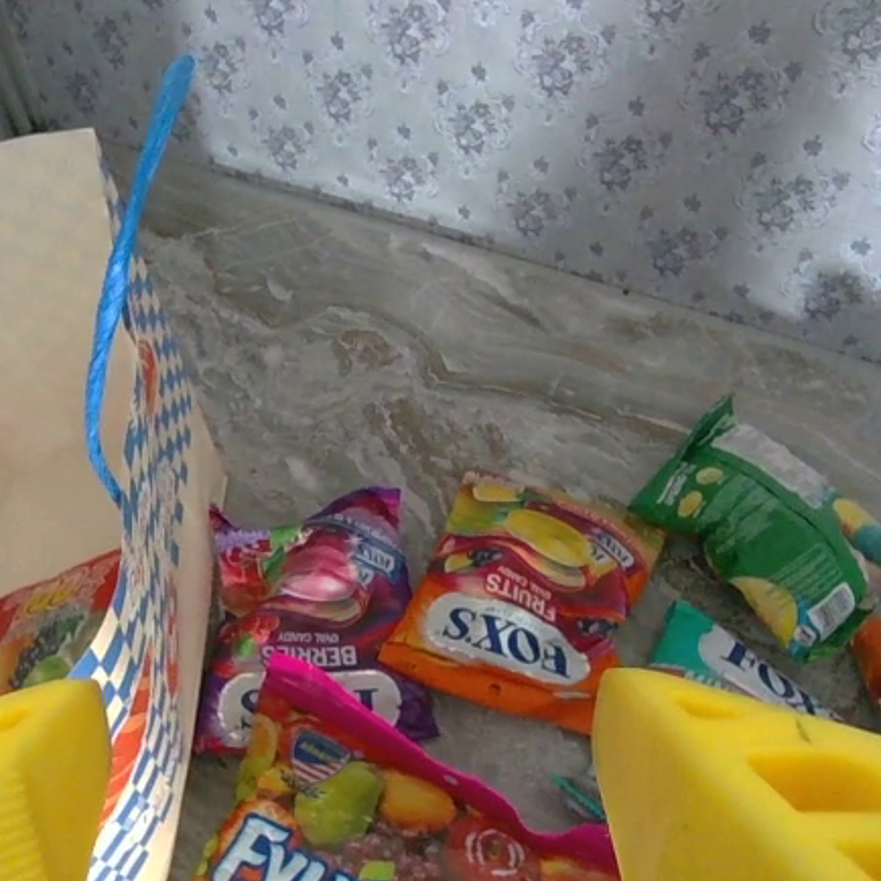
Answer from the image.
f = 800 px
- If the orange-red packet near column 47, row 624 were moved to the other side of the orange packet near column 524, row 603, which way would it travel in the picture, left or right?
- Right.
- If this camera image were flipped horizontally twice, which side of the orange-red packet near column 47, row 624 would the green packet near column 766, row 526 be on: right or left?
- Right.
- Cropping steadily from the left border, which object starts losing pixels first: the orange packet near column 524, row 603 or the purple packet near column 319, row 603?
- The purple packet.
- For someone behind the camera facing the same way, is the teal packet near column 735, row 666 on their right-hand side?
- Yes.
- Which side of the photo is the green packet near column 766, row 526 on, right or left?
- Right.
